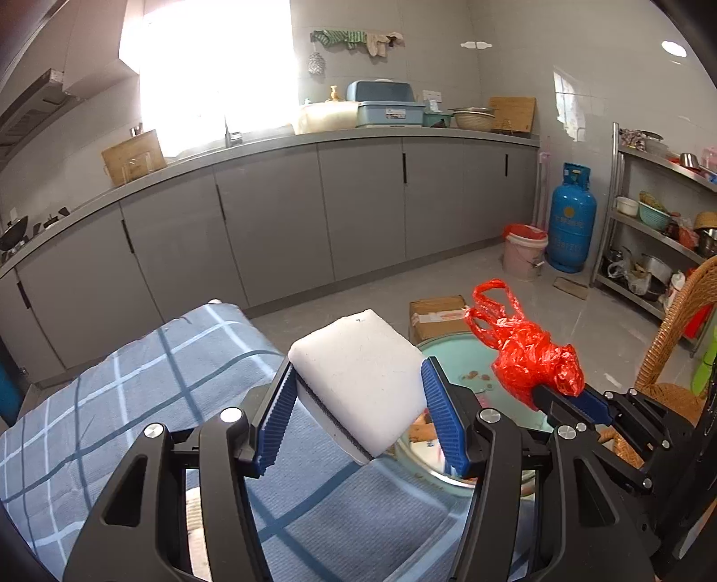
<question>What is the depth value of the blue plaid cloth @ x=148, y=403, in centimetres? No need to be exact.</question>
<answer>26 centimetres.</answer>
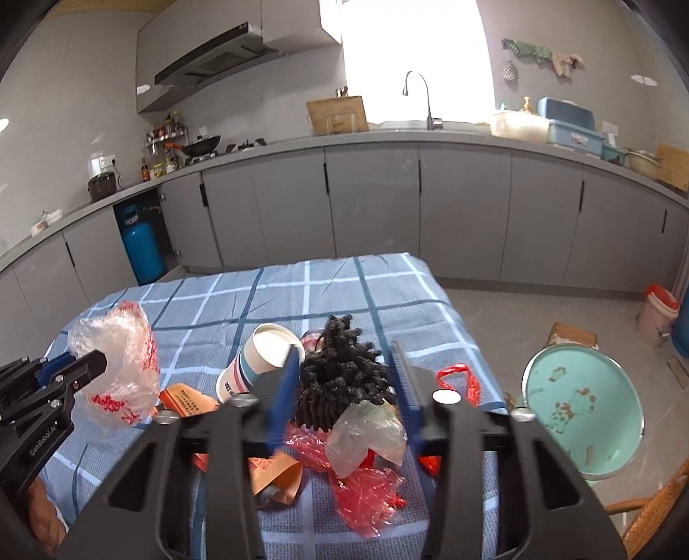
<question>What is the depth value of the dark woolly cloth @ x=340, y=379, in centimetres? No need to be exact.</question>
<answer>11 centimetres.</answer>
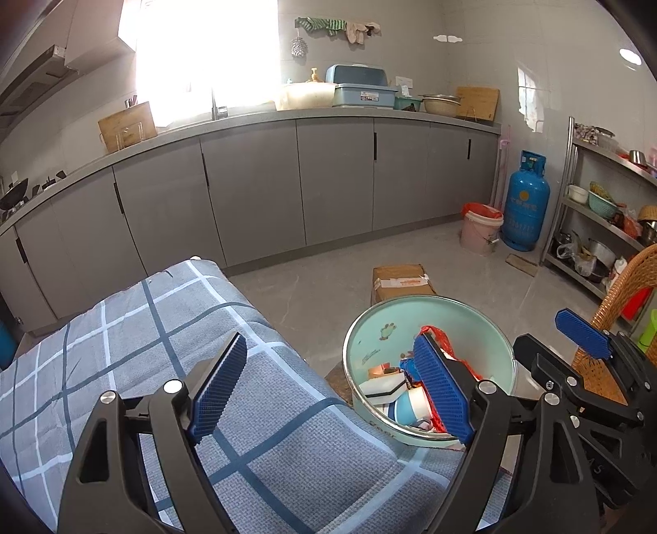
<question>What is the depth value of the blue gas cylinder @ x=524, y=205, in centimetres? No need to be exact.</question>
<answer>119 centimetres.</answer>
